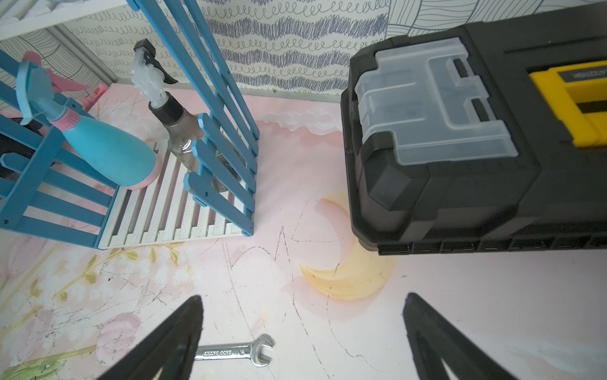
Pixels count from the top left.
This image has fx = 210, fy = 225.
Is the bottle at [112, 151] at a distance of less than 30 cm from the tips of the gripper fingers? Answer yes or no.
no

can u tell if the wrench at [220, 351] is left or right of gripper
left

How much further along its pointing direction must the tool tip go to reach the level of the wrench at [220, 351]? [centimeters]
10.1

